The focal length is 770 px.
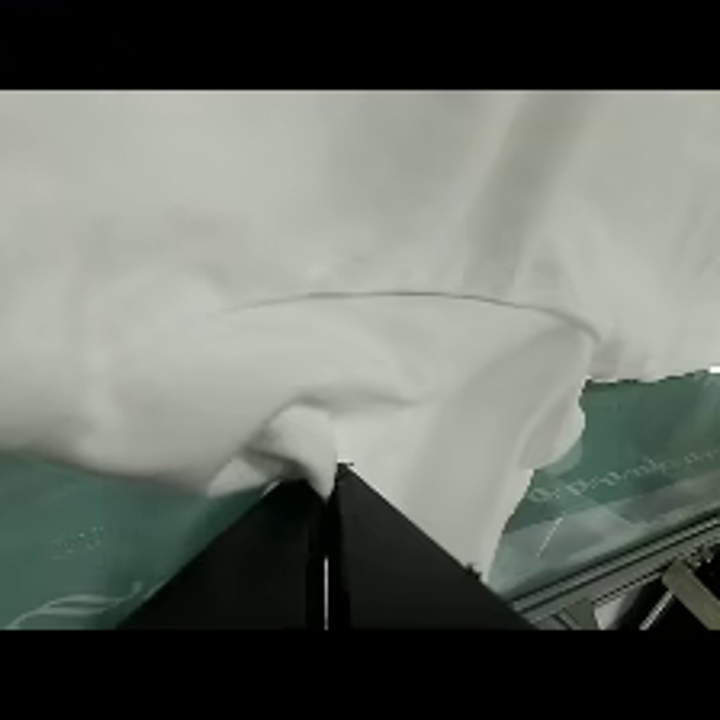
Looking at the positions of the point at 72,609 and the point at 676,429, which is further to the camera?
the point at 676,429

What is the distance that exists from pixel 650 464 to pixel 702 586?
0.503 ft

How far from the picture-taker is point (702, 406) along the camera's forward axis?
1.344 ft

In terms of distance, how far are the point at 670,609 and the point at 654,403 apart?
0.803 feet

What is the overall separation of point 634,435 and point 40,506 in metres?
0.293

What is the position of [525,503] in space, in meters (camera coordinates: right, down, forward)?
(0.080, 0.055, 0.326)

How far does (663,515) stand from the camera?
0.482 meters

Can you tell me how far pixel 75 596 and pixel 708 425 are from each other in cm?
37.5

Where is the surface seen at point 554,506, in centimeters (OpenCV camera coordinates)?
(9.9, 6.1, 35.0)

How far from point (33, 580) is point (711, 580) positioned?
49.4cm

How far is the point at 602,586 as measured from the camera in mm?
459

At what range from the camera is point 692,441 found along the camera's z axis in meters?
0.436

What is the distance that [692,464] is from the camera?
461 millimetres

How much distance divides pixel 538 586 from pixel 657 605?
186 mm

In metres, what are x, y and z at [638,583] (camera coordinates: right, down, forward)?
(0.196, 0.137, 0.501)

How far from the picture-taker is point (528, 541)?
35.3 centimetres

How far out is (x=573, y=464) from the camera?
1.111 feet

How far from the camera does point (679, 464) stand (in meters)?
0.443

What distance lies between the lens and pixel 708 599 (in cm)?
50.4
